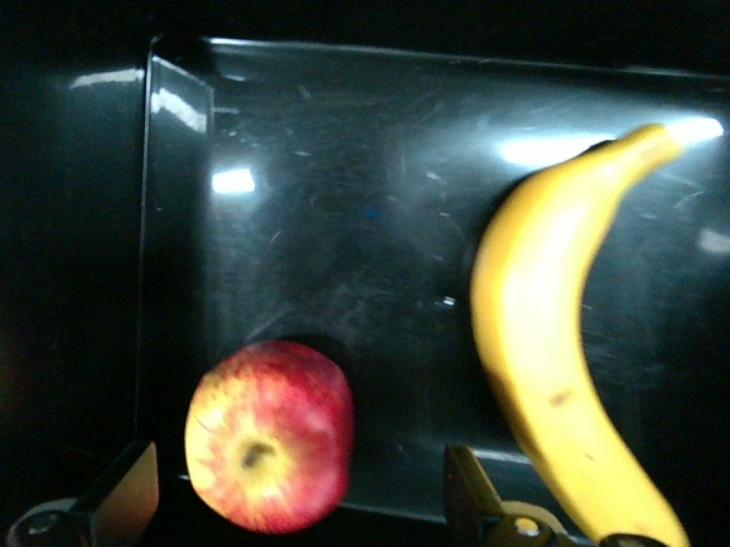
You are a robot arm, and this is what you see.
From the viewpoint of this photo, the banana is 0.185 m away.
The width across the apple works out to 0.063 m.
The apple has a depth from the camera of 0.175 m.
